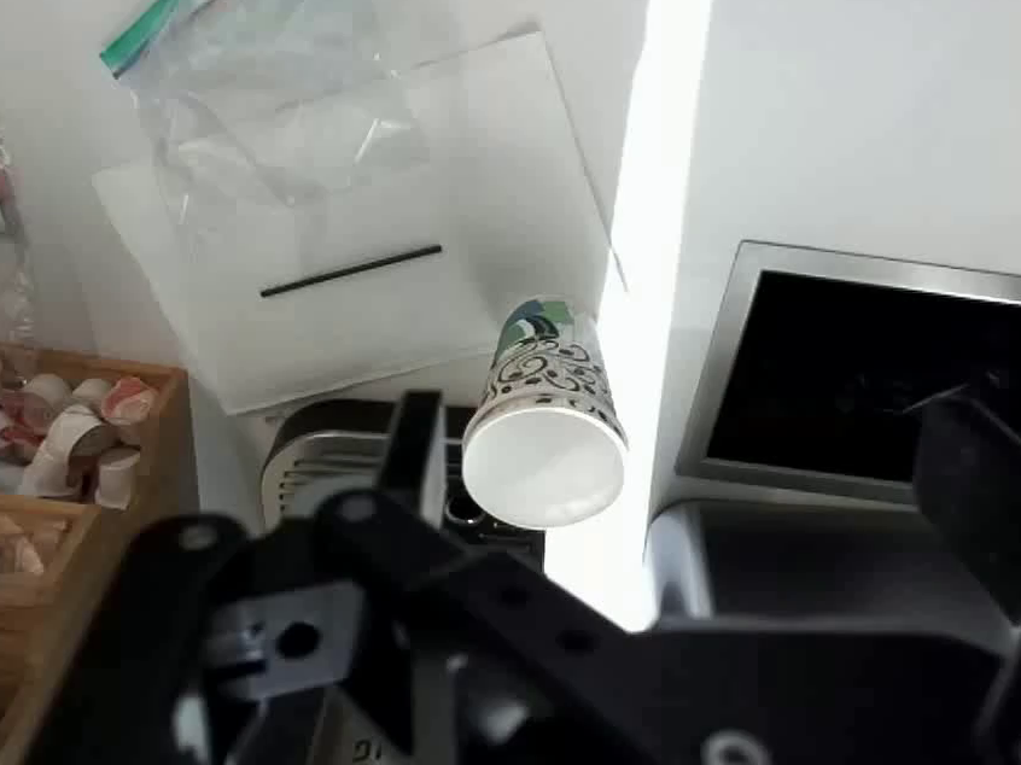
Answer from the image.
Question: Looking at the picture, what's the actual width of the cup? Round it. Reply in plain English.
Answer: Something like 0.07 m.

